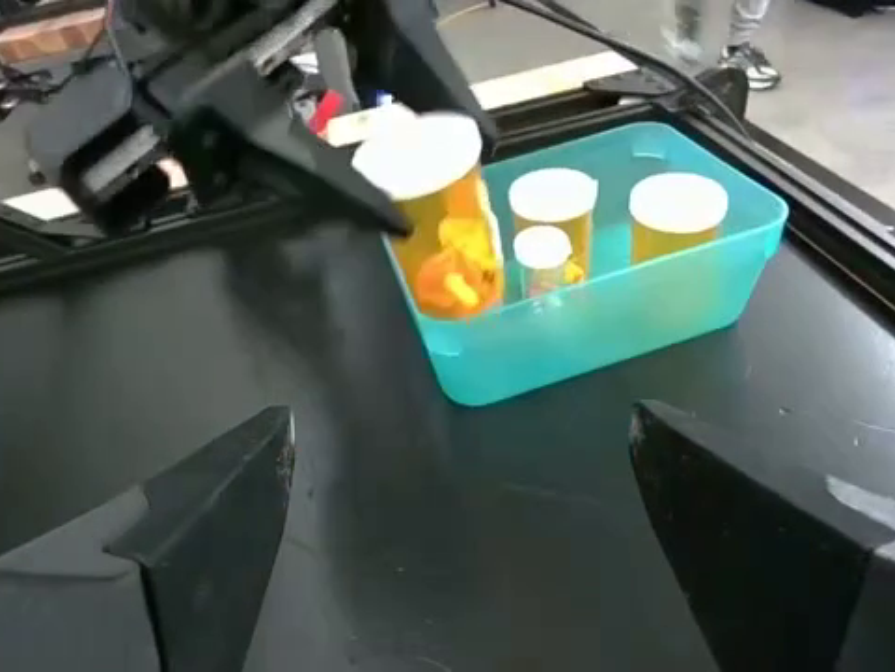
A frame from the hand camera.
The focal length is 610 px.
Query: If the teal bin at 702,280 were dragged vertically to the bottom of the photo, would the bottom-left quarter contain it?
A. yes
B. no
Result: B
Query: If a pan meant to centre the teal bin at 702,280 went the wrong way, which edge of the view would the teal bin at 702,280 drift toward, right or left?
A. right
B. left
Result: A
